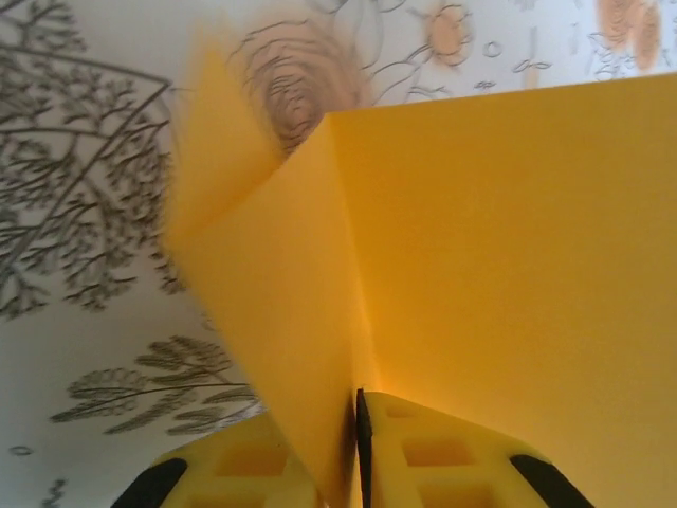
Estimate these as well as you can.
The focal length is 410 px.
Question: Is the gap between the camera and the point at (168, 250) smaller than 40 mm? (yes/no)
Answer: no

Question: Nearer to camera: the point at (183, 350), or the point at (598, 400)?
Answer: the point at (183, 350)

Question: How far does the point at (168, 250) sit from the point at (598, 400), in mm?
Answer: about 115 mm

